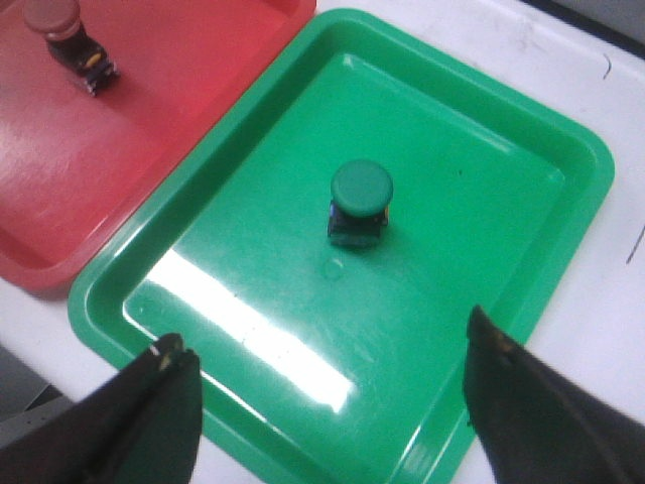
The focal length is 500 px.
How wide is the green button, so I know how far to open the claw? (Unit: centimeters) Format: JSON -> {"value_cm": 3.6}
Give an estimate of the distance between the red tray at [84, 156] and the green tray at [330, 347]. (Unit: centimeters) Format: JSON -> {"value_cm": 23.3}
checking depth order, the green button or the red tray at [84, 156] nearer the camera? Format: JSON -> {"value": "green button"}
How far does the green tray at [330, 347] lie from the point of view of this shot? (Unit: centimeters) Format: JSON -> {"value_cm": 33.2}
